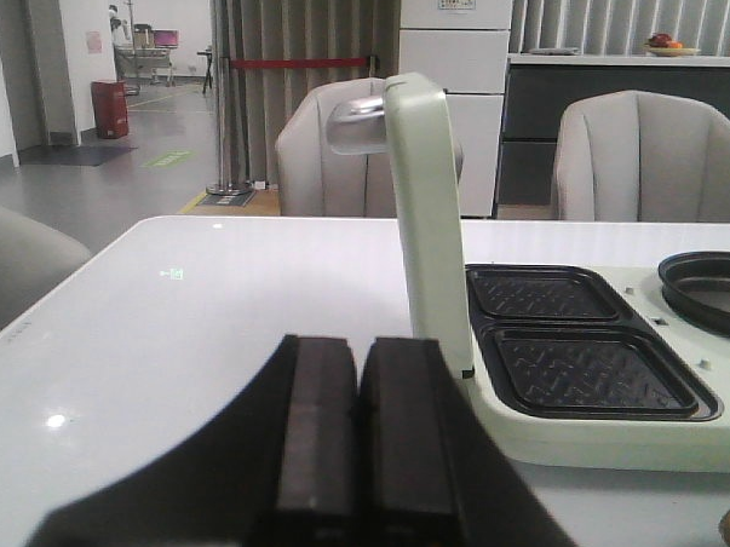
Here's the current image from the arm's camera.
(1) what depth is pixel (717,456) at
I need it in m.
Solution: Approximately 0.364 m.
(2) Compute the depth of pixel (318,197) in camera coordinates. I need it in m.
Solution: Approximately 1.646 m.
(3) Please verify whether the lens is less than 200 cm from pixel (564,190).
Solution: Yes.
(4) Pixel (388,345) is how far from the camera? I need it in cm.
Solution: Approximately 11.1 cm.
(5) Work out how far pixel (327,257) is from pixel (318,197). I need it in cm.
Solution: Approximately 89.3 cm.
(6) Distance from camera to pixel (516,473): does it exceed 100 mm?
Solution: No.
